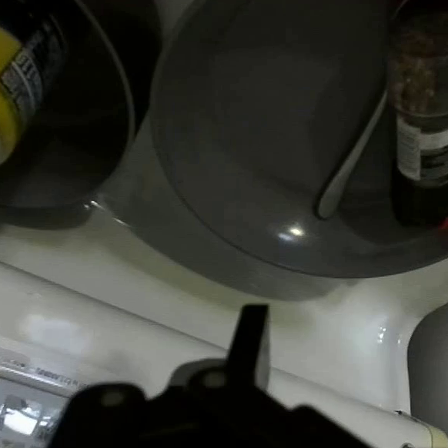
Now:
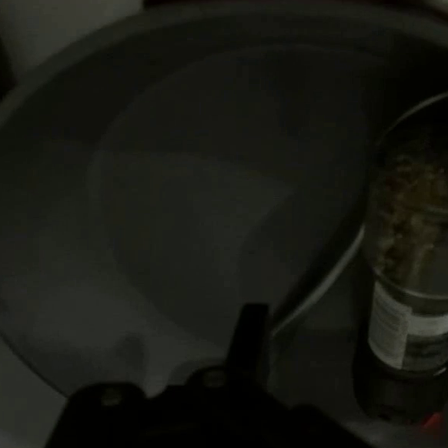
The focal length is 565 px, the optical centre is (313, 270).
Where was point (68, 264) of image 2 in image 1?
[203, 135]
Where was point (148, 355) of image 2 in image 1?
[253, 202]
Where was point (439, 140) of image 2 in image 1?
[426, 16]
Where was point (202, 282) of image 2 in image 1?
[286, 146]
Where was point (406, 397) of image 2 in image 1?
[427, 203]
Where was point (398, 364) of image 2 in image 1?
[417, 176]
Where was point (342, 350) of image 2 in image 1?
[385, 189]
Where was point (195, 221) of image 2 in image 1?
[279, 99]
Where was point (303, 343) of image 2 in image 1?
[357, 187]
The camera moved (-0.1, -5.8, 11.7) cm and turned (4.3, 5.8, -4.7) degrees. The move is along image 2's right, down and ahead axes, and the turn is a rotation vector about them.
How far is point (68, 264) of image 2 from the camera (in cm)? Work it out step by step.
In image 1: (203, 135)
Lens distortion: small
With the camera's turn undone = (203, 135) rotated by (-4.3, -5.8, 4.7) degrees = (154, 165)
Shift in y = 165 - 264 = -99 px
Pixels from centre = 165 - 270 = -105 px
Depth = (focal length × move down - pixels from centre × move ahead) / shift = (565 × (-5.8) - (-105) × 11.7) / (-99) = (-3277 - (-1228.5)) / (-99) = -2048.5 / (-99) = 20.7 cm
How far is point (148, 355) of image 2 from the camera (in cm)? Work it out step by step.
In image 1: (253, 202)
Lens distortion: small
With the camera's turn undone = (253, 202) rotated by (-4.3, -5.8, 4.7) degrees = (199, 237)
Shift in y = 237 - 355 = -118 px
Pixels from centre = 237 - 270 = -33 px
Depth = (focal length × move down - pixels from centre × move ahead) / shift = (565 × (-5.8) - (-33) × 11.7) / (-118) = (-3277 - (-386.1)) / (-118) = -2890.9 / (-118) = 24.5 cm
